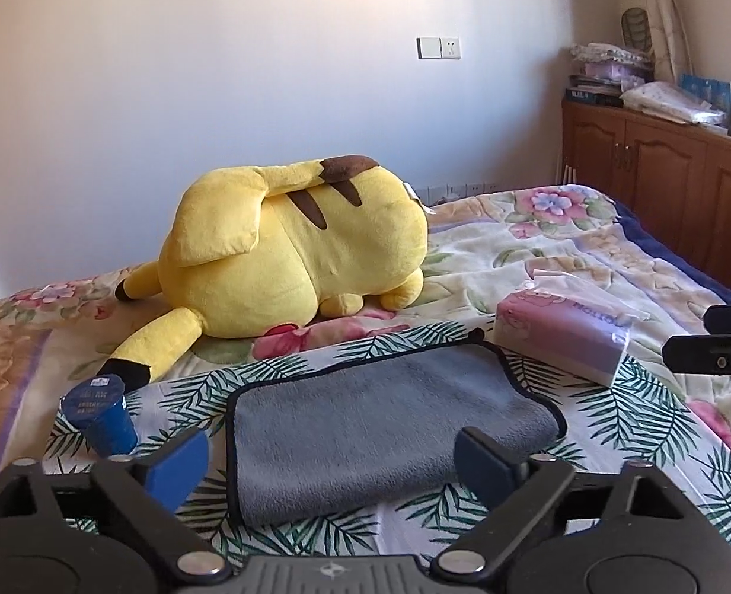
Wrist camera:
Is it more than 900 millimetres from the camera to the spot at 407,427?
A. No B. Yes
A.
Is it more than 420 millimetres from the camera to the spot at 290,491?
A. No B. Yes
A.
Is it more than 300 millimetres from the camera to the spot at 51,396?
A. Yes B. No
A.
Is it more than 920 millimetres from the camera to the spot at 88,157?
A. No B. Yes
B.
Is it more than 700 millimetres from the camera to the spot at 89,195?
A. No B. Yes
B.
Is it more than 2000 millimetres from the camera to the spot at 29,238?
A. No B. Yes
A.
